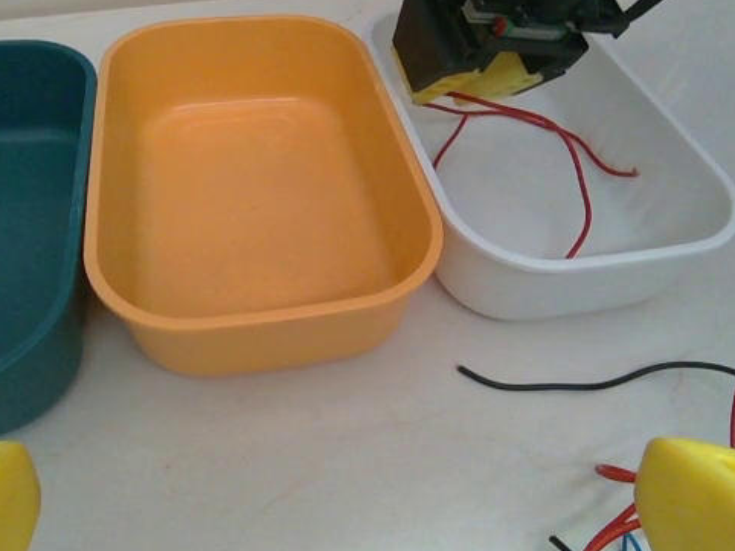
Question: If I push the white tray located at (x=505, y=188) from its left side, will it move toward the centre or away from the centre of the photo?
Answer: away from the centre

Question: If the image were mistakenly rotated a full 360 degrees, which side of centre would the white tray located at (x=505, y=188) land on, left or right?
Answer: right

